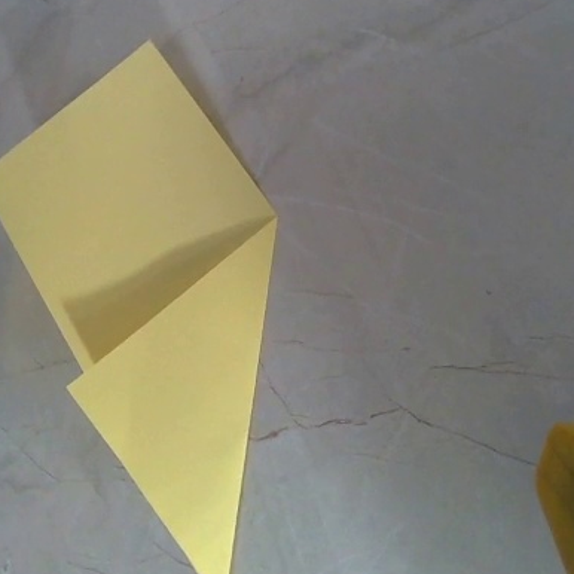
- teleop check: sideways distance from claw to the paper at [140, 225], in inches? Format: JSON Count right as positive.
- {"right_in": -1.6}
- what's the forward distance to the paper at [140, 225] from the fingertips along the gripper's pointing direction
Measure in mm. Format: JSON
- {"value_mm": 141}
